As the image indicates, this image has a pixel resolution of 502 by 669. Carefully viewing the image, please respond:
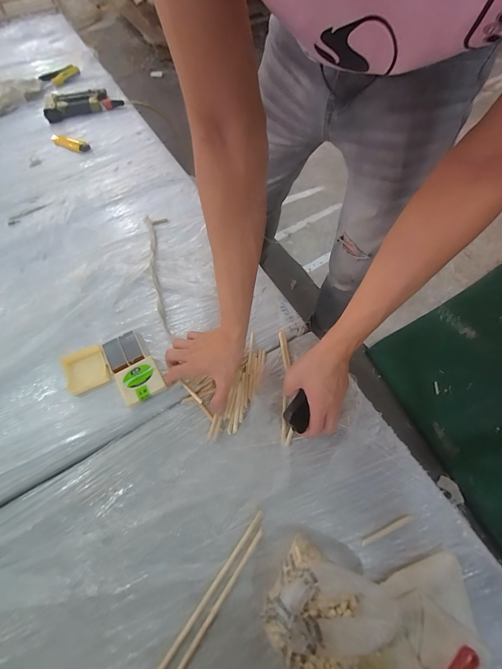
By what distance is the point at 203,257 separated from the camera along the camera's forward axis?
686 millimetres

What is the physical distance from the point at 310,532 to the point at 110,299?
566mm

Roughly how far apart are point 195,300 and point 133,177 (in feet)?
1.58

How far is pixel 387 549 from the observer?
0.43m

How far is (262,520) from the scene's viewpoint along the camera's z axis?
1.454 feet

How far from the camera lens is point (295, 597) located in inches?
13.13

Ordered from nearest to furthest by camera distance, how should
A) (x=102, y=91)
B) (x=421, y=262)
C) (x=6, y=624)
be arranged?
(x=421, y=262), (x=6, y=624), (x=102, y=91)

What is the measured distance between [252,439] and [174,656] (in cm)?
27.8

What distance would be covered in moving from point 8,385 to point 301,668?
61.8cm

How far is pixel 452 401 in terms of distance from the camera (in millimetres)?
1026

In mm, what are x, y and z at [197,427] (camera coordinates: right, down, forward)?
(-90, 158, 512)

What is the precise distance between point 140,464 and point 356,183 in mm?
608

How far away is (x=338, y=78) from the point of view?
0.44m

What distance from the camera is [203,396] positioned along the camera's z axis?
53.5 centimetres

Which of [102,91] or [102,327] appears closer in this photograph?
[102,327]

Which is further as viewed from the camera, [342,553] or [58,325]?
[58,325]

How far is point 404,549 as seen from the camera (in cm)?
42.6

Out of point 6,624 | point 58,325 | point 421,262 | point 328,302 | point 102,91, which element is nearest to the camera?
point 421,262

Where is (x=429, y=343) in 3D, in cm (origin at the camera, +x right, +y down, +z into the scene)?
(66.5, 3.5, 113.6)

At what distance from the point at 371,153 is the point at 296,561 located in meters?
0.61

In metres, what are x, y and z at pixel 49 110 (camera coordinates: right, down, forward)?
(-0.656, -0.730, 0.990)

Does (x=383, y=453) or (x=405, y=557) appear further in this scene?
(x=383, y=453)

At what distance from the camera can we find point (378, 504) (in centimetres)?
45.6
